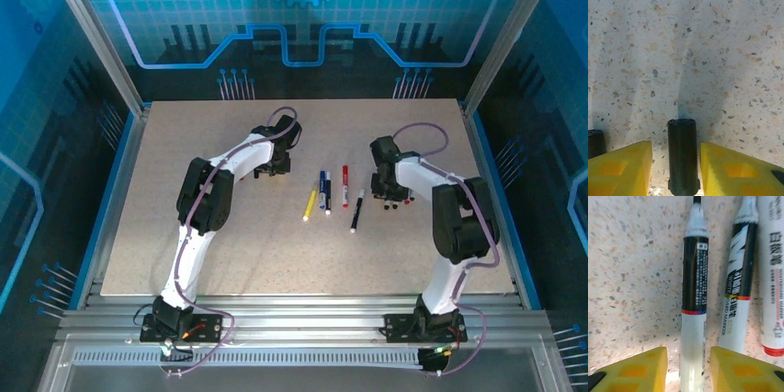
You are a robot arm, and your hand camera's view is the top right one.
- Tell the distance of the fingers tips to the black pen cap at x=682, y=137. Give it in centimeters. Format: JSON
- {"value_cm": 1.0}
